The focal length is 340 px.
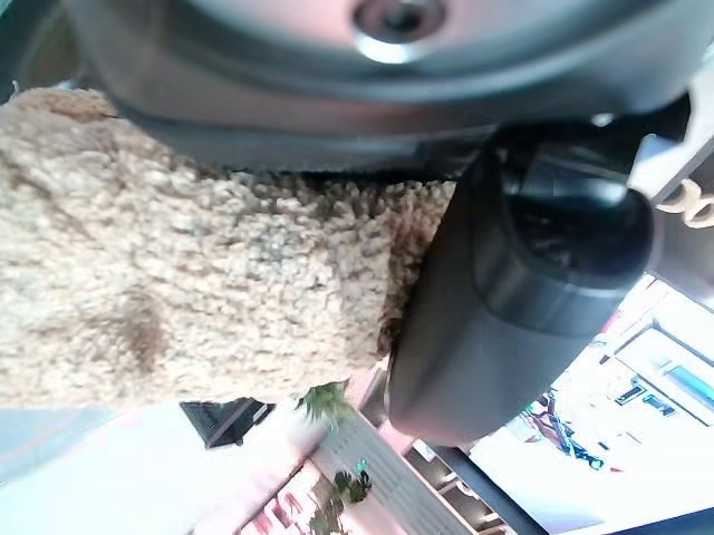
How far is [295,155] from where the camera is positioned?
0.211 ft

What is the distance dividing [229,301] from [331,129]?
1.73 inches

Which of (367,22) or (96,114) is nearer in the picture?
(367,22)

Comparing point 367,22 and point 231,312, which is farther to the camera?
point 231,312

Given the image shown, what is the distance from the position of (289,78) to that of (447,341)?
2.11 inches

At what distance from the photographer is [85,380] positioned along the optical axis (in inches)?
3.40

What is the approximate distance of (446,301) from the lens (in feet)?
0.22

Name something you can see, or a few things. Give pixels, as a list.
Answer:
- cloth [167,278]

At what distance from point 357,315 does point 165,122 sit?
1.95 inches

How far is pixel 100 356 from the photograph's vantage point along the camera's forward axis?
0.09m

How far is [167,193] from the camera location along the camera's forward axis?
76 millimetres

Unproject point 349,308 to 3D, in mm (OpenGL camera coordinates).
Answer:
(-5, -6, -74)

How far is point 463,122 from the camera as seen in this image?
0.06 metres

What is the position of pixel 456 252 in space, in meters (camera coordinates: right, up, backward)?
(0.016, 0.006, -0.064)

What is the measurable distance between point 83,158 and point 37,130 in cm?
1.6

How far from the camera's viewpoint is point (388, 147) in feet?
0.20

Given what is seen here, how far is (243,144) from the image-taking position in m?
0.06

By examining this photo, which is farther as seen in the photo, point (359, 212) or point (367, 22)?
point (359, 212)
